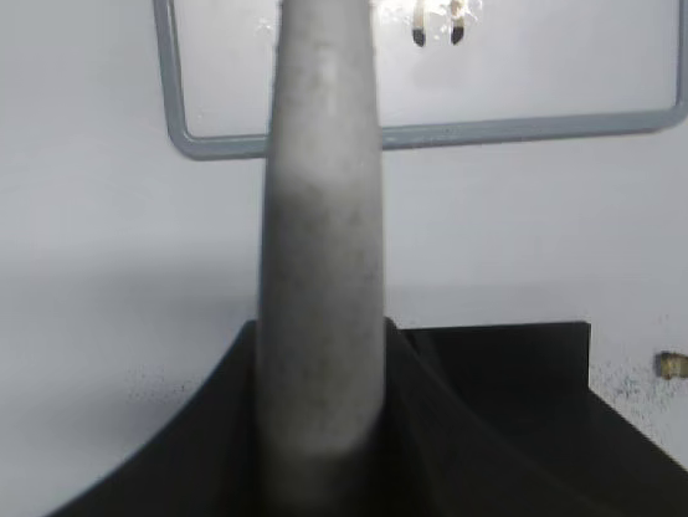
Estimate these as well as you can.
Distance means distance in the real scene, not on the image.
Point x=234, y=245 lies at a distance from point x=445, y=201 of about 9.8 cm.
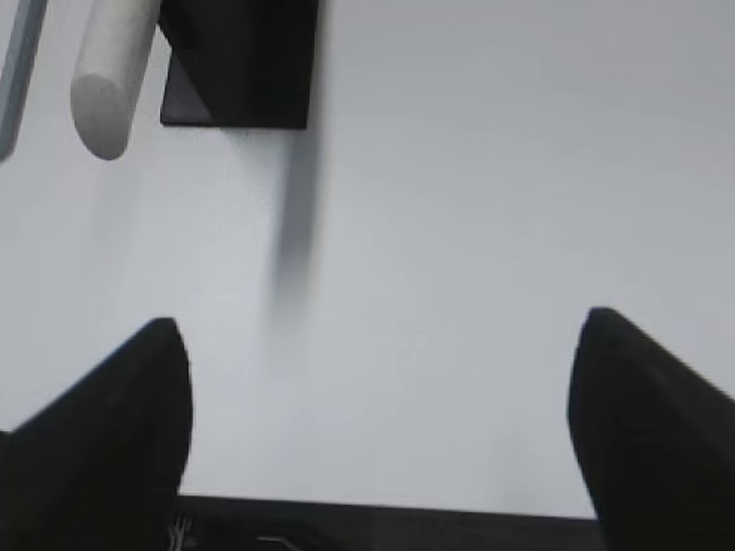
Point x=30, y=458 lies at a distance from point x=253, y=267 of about 29.9 cm.
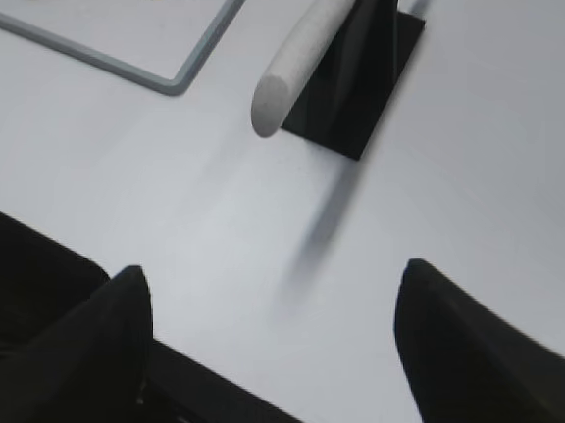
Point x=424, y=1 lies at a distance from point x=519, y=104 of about 13.3 cm.
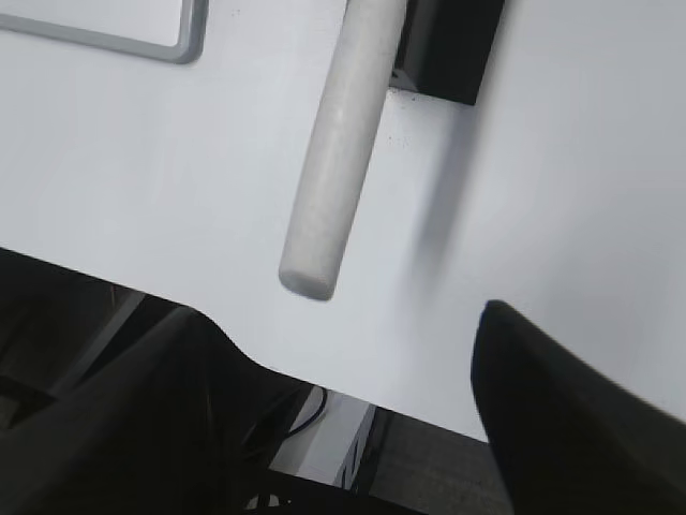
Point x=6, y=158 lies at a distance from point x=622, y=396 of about 38.3 cm.
